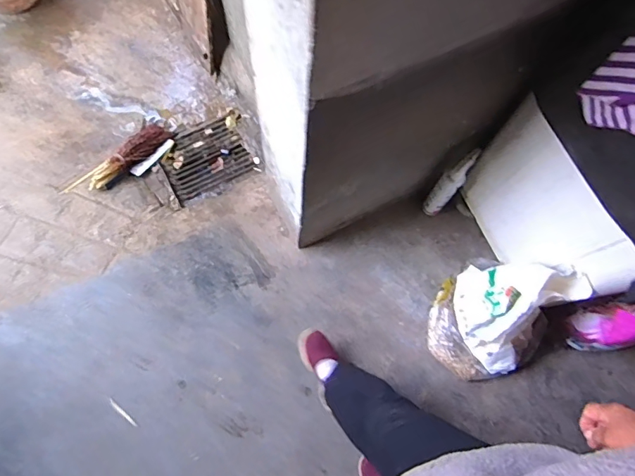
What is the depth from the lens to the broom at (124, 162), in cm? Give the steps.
Edges: (65, 192), (153, 123)
Physical size parallel to the image plane ≈ 39.4 cm
Apparent size = √((153 − 65)² + (192 − 123)²) = 112 px
Focal length ≈ 460 px
Distance = focal length × physical size ÷ apparent size = 460 × 39.4 ÷ 112 = 161.8 cm
